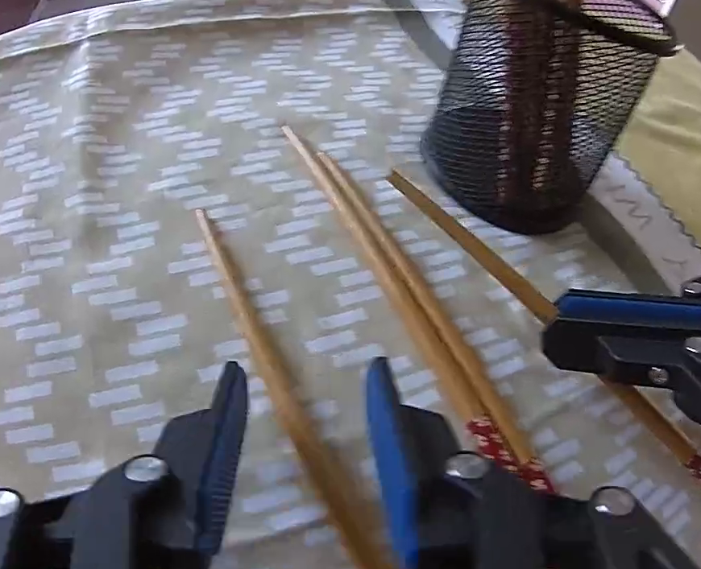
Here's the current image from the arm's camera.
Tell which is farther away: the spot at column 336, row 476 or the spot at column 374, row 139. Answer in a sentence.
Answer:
In terms of distance to the camera, between the spot at column 336, row 476 and the spot at column 374, row 139 the larger belongs to the spot at column 374, row 139.
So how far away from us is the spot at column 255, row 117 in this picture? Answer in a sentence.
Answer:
In camera coordinates, the spot at column 255, row 117 has a depth of 8 in.
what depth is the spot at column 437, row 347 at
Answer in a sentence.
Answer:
The depth of the spot at column 437, row 347 is 6 in.
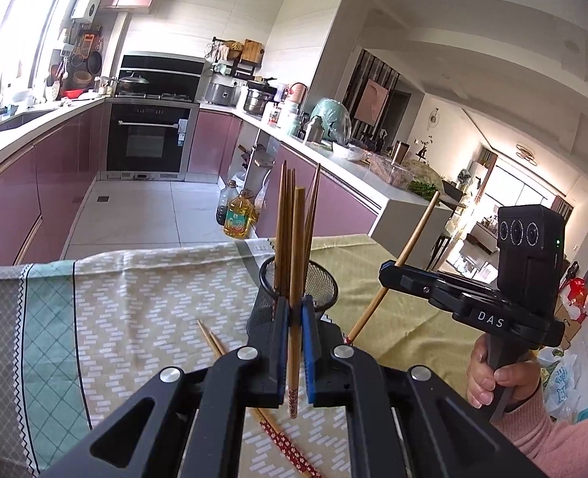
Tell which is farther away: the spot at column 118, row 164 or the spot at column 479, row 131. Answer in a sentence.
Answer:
In terms of distance to the camera, between the spot at column 118, row 164 and the spot at column 479, row 131 the larger belongs to the spot at column 479, row 131.
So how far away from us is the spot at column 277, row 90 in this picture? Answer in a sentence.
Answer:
In camera coordinates, the spot at column 277, row 90 has a depth of 71 in.
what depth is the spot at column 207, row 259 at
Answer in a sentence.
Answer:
The depth of the spot at column 207, row 259 is 15 in.
